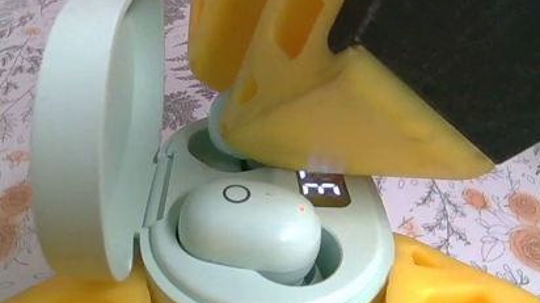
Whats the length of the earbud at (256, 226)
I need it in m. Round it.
0.02 metres
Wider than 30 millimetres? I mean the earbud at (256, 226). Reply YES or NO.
NO
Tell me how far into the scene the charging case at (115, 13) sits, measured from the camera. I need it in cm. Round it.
6 centimetres
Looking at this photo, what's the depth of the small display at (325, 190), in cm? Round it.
9 centimetres
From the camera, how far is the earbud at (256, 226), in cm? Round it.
7 centimetres
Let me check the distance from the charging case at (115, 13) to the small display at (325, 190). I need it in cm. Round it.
5 centimetres
